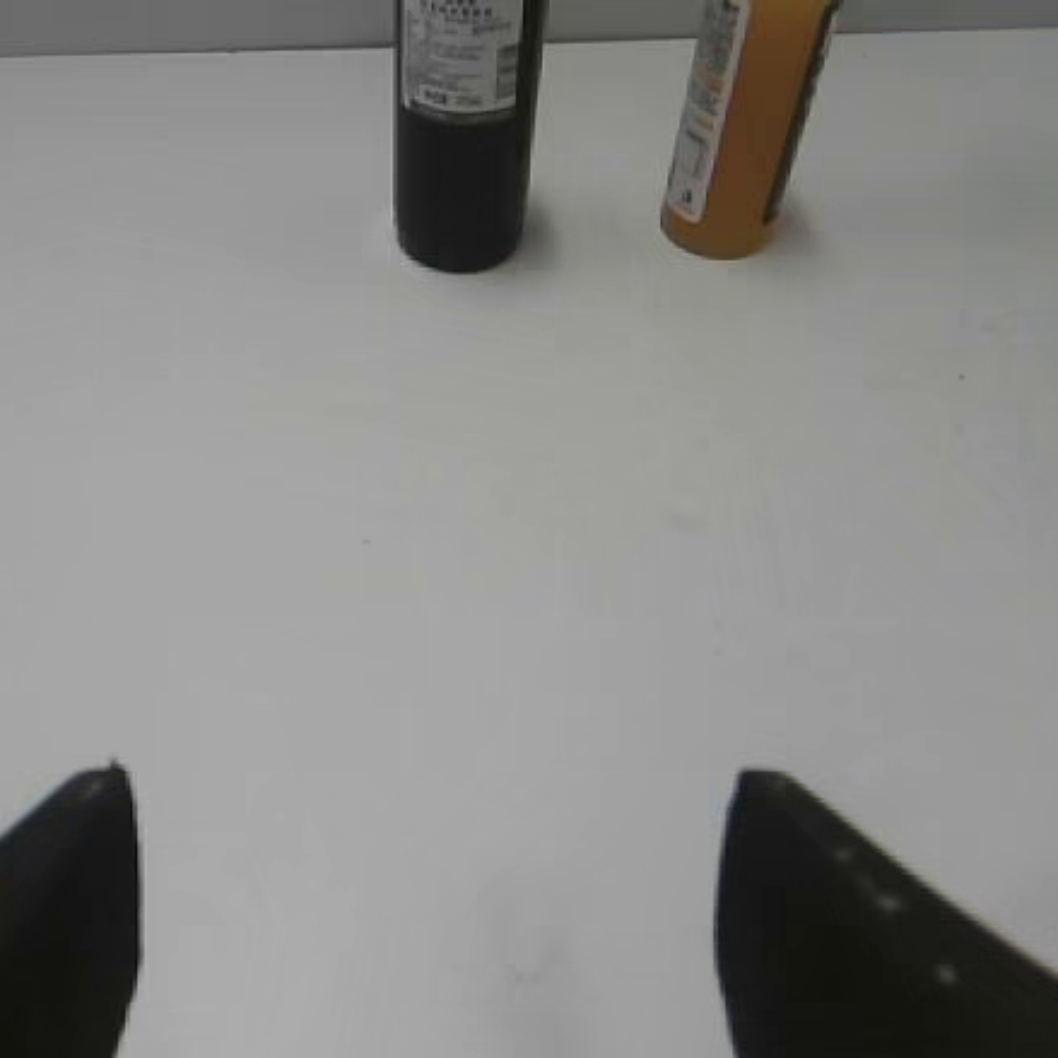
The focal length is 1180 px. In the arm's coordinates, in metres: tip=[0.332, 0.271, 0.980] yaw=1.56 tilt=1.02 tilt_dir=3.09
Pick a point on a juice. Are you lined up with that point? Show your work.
Juice: at (468, 133)
Where the gripper would land if it went straight down: below the image
Error right in the image ≈ 0.031 m
Error up in the image ≈ 0.370 m
Image right, in the arm's axes = (cos(yaw), sin(yaw)) = (cos(1.56), sin(1.56)) = (0.011, 1.000)
Image up, in the arm's axes = (-sin(yaw), cos(yaw)) = (-1.000, 0.011)
Move = error right * image right + error up * image up = 0.031 * (0.011, 1.000) + 0.370 * (-1.000, 0.011) = (-0.370, 0.035) m
New position = tip + move = (0.332, 0.271) + (-0.370, 0.035) = (-0.038, 0.306) m
Distance to move = sqrt((-0.370)^2 + 0.035^2) = 0.372 m
Lined up (within 0.02 m)? 0.372 >= 0.02, so no
